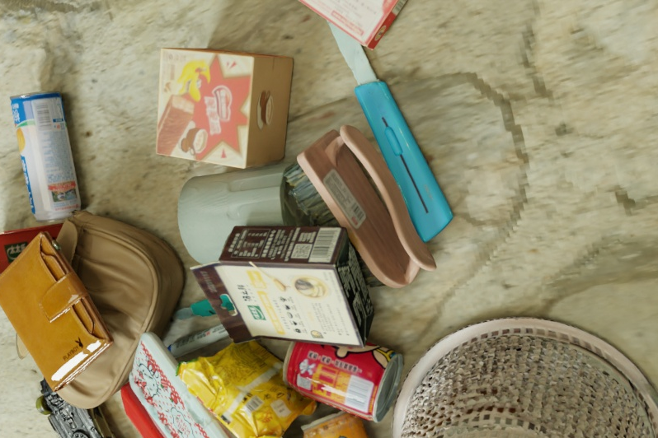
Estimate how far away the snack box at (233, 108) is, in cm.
67.3
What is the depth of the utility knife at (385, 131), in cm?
63.7
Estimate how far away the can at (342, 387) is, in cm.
69.1
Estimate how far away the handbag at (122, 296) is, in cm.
80.0
